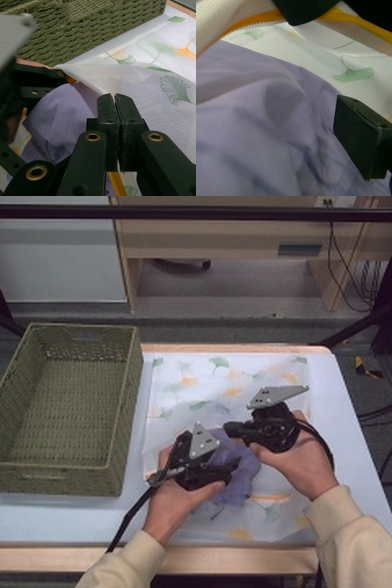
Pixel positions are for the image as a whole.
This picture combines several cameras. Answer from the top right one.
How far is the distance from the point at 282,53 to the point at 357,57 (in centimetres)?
11.5

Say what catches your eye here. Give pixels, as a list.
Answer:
- lilac garment (248, 122)
- mesh bag (379, 77)

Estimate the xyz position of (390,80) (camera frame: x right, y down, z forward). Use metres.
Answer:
(0.126, -0.023, 0.256)

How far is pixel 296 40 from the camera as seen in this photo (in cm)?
31.0

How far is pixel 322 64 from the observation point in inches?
10.56

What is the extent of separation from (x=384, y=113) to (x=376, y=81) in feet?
0.185

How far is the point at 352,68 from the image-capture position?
268 millimetres

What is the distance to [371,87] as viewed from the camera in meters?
0.242

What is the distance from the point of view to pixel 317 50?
0.291 meters

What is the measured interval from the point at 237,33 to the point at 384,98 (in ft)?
0.827

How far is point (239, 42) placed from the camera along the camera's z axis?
0.955ft

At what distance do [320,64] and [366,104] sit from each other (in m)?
0.086

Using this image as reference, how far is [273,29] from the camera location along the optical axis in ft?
1.087

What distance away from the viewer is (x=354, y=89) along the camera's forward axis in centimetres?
23.7

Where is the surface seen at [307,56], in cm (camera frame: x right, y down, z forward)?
(1.9, -6.3, 27.8)
